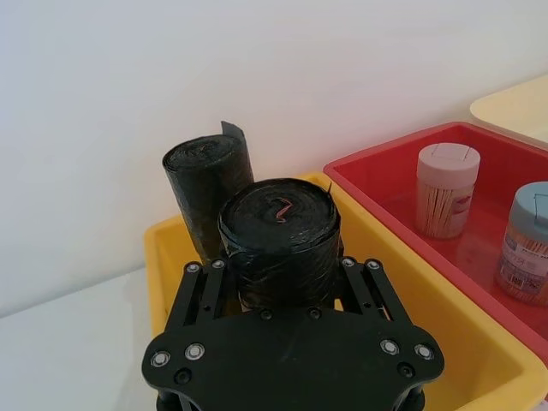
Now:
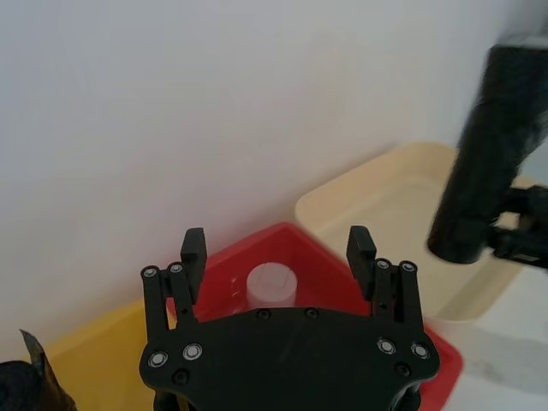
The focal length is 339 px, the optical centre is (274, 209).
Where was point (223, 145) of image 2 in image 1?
[392, 27]
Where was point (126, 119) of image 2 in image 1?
out of view
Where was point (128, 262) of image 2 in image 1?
[292, 148]
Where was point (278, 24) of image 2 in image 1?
out of view
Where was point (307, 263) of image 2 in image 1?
[486, 162]
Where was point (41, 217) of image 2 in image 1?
[229, 79]
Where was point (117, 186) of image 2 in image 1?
[291, 58]
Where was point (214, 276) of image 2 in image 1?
[376, 167]
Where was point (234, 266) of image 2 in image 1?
[397, 161]
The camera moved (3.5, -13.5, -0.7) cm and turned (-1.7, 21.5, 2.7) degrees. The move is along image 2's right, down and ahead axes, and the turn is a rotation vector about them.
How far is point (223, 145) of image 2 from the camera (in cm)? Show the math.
Match in image 1: (392, 27)
Lens distortion: small
Without the rotation = (392, 27) rotated by (1.7, -21.5, -2.7) degrees = (253, 21)
Disparity in y = 21 − 145 = -124 px
Pixels from centre = 21 − 209 = -188 px
Depth = (focal length × move down − pixels from centre × move ahead) / disparity = (339 × (-13.5) − (-188) × (-0.7)) / (-124) = (-4576.5 − 131.6) / (-124) = -4708.1 / (-124) = 38.0 cm
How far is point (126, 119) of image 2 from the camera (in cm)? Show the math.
Match in image 1: out of view, so can't triangulate
Depth by eye ≈ 29.3 cm
